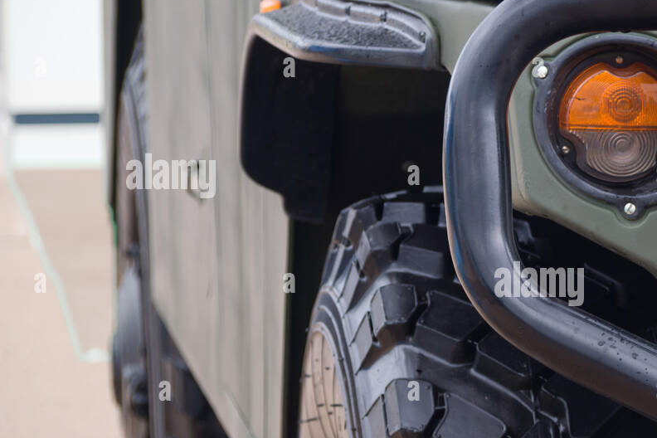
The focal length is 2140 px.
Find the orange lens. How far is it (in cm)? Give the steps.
Pixel: (617, 119)
Edges: (606, 177), (628, 66)
Span in pixels = √((628 − 606)² + (177 − 66)²) = 113 px
Actual span ≈ 9.1 cm
Distance from the camera = focal length × actual span ÷ span in pixels = 2140 × 9.1 ÷ 113 = 172.3 cm
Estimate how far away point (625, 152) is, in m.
1.720
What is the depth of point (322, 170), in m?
2.268
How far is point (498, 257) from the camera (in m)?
1.652
